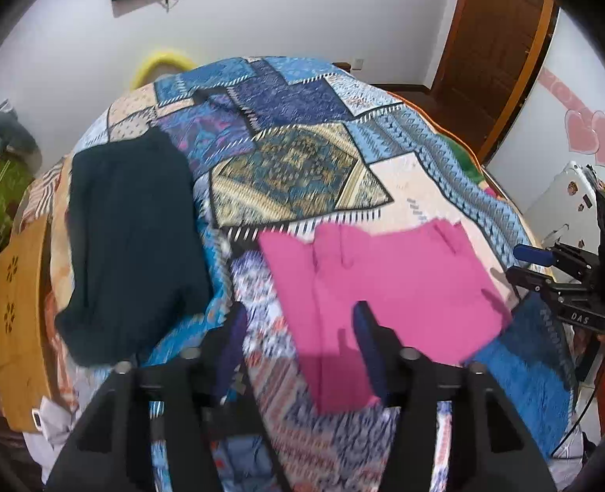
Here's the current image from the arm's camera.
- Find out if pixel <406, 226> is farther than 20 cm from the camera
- Yes
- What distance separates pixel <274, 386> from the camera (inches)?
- 6.1 in
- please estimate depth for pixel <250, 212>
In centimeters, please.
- 27.0 cm
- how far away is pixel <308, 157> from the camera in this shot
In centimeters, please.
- 32.1 cm
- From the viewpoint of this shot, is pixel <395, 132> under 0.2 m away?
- No
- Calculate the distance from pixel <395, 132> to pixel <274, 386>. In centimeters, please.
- 45.0 cm
